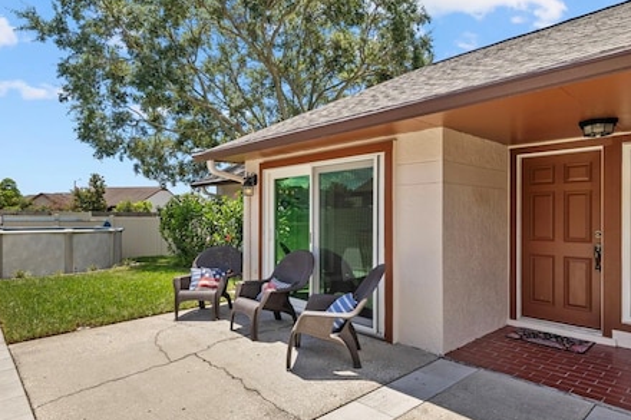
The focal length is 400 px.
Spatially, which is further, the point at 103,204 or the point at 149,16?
the point at 103,204

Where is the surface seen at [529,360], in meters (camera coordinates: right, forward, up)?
(2.40, 4.24, -1.68)

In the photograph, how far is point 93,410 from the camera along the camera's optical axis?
3.38 metres

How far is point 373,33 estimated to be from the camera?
16253 millimetres

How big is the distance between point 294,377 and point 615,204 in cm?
435

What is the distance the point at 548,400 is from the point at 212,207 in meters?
10.3

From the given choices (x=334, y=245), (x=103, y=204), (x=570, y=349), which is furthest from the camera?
(x=103, y=204)

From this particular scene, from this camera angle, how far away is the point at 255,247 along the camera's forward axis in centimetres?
739

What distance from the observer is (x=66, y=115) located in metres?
16.1

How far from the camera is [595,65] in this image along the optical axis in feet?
8.24

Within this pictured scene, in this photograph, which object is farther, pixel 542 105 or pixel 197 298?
pixel 197 298

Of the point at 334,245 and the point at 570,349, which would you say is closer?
the point at 570,349

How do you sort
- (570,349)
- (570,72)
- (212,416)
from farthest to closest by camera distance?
(570,349), (212,416), (570,72)

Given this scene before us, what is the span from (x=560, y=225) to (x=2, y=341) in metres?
7.52

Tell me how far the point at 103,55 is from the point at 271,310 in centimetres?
1360

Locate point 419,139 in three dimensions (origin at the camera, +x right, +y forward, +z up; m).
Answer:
(1.27, 4.81, 0.84)

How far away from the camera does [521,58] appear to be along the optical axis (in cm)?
377

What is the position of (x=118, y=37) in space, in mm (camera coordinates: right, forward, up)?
(-6952, 15281, 6104)

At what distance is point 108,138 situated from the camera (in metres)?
16.0

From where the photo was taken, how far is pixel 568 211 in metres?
5.23

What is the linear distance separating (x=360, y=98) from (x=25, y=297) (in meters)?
7.34

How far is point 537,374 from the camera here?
3843 millimetres

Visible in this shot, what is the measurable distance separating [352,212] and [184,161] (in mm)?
13712
